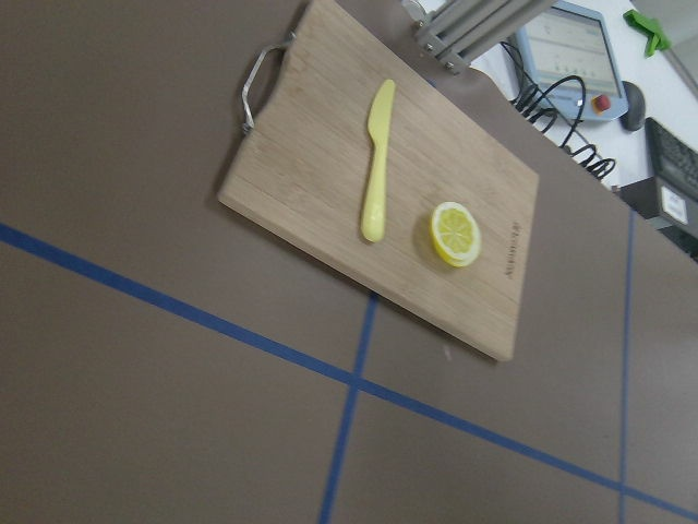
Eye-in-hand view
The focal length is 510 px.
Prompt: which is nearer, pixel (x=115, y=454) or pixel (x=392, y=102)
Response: Pixel (x=115, y=454)

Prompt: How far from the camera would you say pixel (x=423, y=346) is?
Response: About 0.48 meters

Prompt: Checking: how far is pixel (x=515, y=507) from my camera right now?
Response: About 0.50 meters

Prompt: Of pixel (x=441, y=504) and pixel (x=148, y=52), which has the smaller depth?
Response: Pixel (x=148, y=52)

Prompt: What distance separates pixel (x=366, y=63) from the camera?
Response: About 0.49 meters

